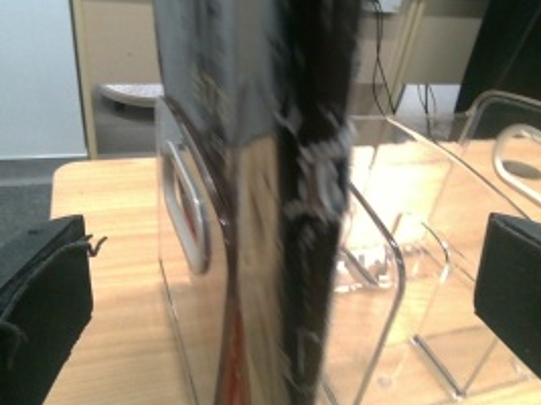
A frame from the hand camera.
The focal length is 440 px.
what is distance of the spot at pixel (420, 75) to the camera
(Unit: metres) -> About 1.84 m.
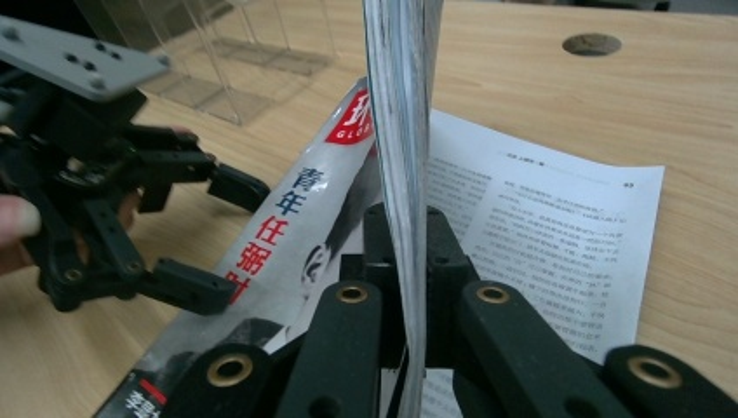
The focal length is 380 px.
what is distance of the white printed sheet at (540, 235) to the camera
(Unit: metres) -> About 0.21 m.
